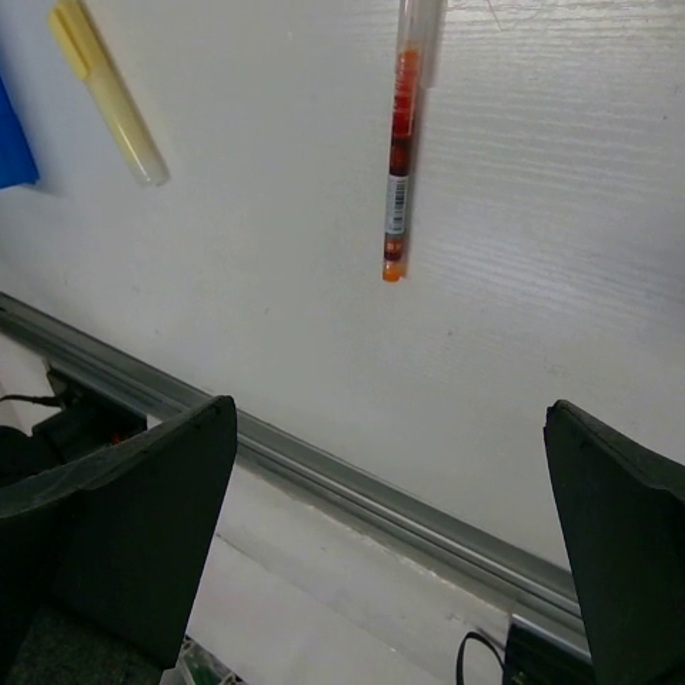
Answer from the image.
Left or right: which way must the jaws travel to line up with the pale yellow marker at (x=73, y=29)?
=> Left.
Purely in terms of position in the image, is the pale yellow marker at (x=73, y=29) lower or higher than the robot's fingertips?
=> Higher.
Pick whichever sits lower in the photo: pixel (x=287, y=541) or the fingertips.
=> Pixel (x=287, y=541).
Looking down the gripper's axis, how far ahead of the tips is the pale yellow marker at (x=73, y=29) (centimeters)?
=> 28.4cm.
